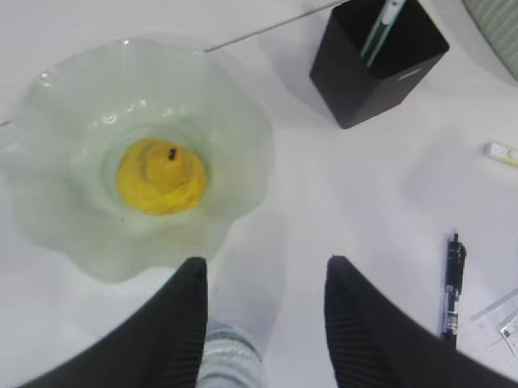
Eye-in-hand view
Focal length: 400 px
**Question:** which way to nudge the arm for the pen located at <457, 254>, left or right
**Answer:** right

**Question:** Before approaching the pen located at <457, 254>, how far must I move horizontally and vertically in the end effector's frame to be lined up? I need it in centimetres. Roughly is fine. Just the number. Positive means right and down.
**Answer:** (18, 13)

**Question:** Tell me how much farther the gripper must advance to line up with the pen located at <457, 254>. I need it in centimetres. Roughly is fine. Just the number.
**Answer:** 23

